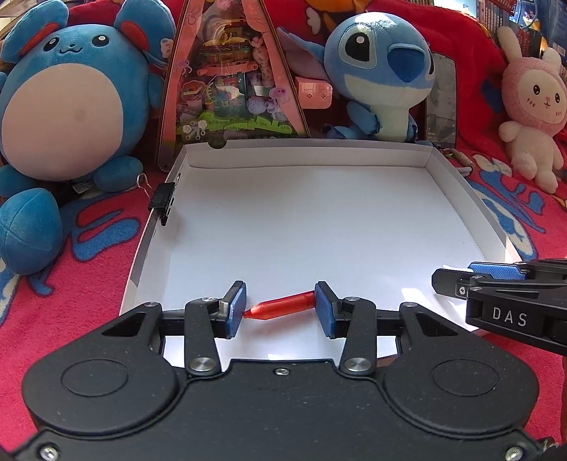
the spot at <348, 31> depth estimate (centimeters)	22.2
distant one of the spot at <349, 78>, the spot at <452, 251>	spot at <349, 78>
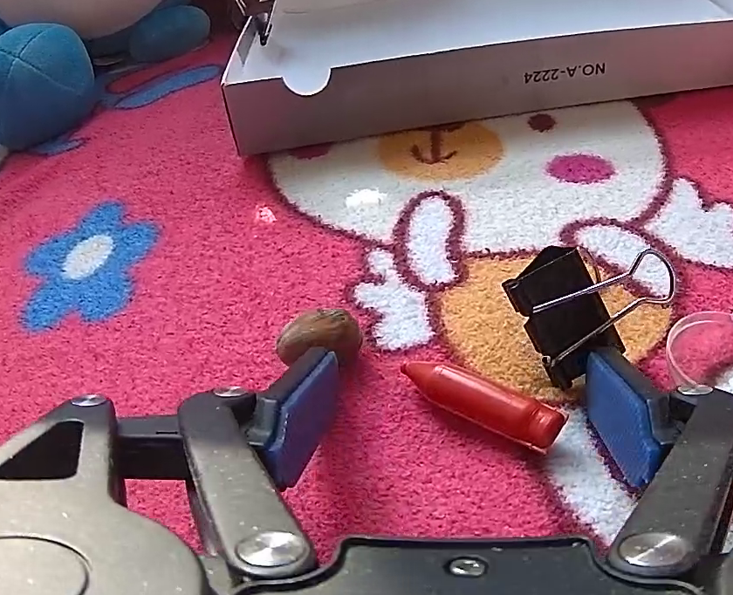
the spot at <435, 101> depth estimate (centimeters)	26.6
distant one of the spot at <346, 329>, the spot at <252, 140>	spot at <252, 140>
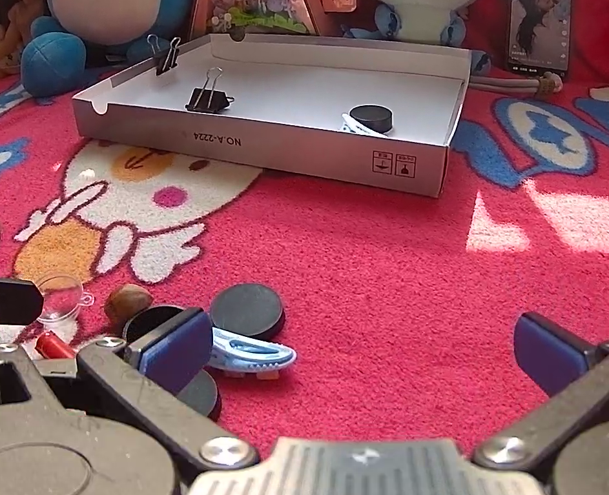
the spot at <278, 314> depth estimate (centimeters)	20.9
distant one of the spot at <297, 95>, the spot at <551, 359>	spot at <297, 95>
